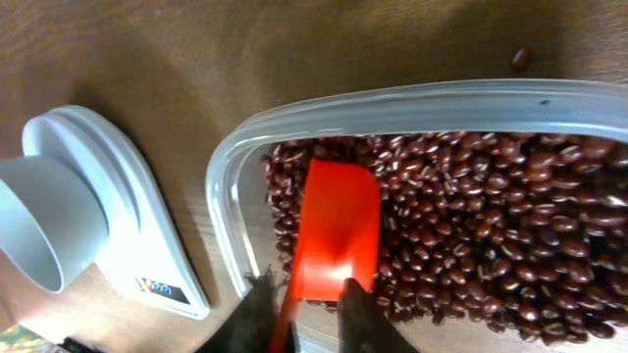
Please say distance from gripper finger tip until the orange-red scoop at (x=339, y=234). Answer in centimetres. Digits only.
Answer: 2.4
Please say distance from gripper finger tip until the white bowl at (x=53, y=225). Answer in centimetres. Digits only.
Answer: 22.6
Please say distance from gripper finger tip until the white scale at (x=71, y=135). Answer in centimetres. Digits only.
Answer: 24.9
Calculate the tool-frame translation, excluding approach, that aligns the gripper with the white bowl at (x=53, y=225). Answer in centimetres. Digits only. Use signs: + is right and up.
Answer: (-18.5, -5.4)
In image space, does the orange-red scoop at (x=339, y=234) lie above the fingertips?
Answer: yes
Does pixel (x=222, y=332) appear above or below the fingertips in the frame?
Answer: below
